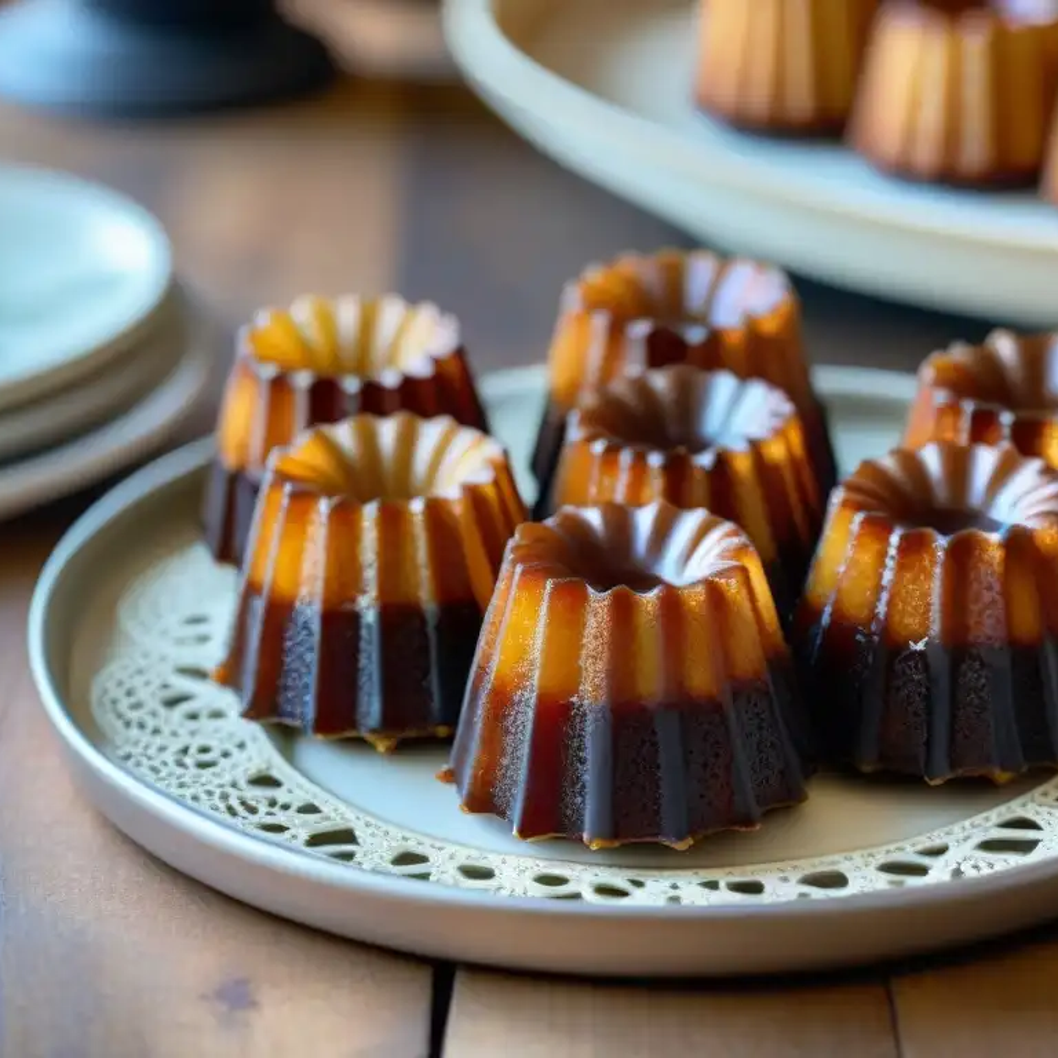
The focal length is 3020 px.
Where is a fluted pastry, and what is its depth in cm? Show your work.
Position in the image: (630, 683)
Edges: (587, 843), (678, 509)
Size in the image = √((678 − 587)² + (843 − 509)²) = 346 px
Physical size ≈ 5.3 cm
Depth = focal length × physical size ÷ size in the image = 3020 × 5.3 ÷ 346 = 46.3 cm
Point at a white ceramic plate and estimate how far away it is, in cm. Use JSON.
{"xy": [730, 883], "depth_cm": 45.6}
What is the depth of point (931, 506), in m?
0.500
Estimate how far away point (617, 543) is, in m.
0.479
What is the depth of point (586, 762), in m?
0.458
